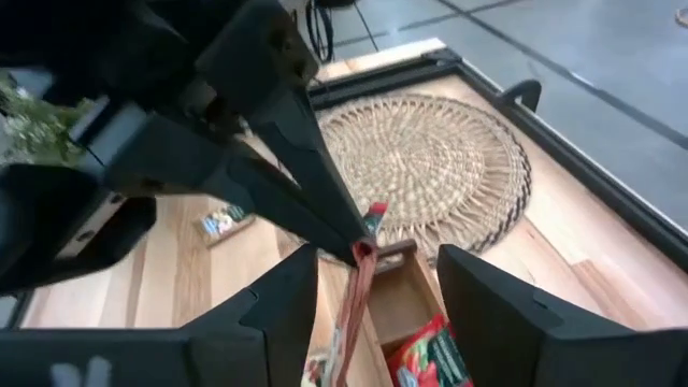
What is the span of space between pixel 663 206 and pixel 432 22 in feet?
7.360

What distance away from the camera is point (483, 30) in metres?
2.709

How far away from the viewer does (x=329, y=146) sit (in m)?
0.571

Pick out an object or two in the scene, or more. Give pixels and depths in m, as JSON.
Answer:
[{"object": "sachet", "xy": [355, 290], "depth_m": 0.114}]

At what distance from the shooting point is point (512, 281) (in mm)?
78

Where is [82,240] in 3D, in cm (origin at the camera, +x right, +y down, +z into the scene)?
(-9.9, 1.6, 12.9)

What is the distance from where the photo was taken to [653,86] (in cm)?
195.1

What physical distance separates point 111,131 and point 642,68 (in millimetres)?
2823

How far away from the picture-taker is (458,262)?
0.296 feet

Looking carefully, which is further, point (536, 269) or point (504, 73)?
point (504, 73)

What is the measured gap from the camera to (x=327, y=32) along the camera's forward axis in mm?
1358

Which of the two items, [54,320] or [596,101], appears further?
[596,101]

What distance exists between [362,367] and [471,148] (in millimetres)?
345

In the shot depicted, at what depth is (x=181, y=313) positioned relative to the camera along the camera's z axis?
1.312 feet

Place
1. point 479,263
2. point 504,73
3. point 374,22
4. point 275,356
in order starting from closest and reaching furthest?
point 275,356 < point 479,263 < point 504,73 < point 374,22

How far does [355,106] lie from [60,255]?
1.853ft

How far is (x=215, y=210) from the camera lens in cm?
50.1

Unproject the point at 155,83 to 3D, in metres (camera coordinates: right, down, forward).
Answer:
(-0.056, -0.033, 0.102)
